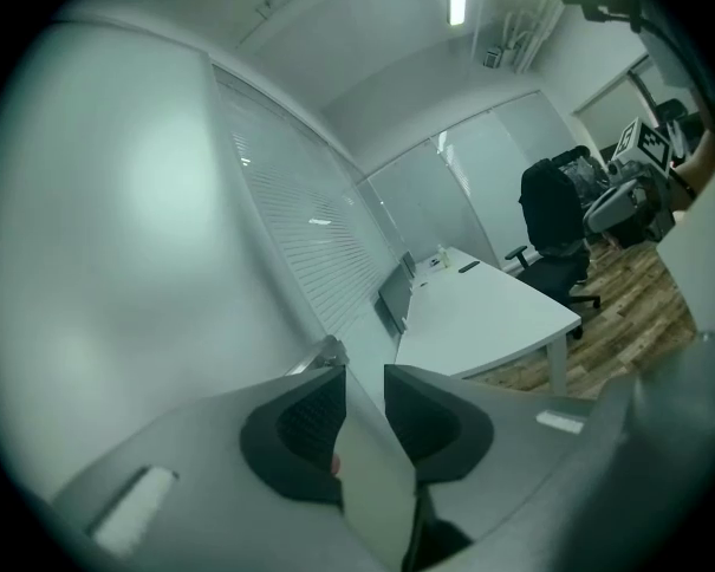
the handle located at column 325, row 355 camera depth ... 0.286 meters
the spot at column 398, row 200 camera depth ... 2.361 meters
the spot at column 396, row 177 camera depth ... 2.269 meters
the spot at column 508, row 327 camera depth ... 0.417 meters
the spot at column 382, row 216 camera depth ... 1.903 meters
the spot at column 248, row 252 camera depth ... 0.324 meters
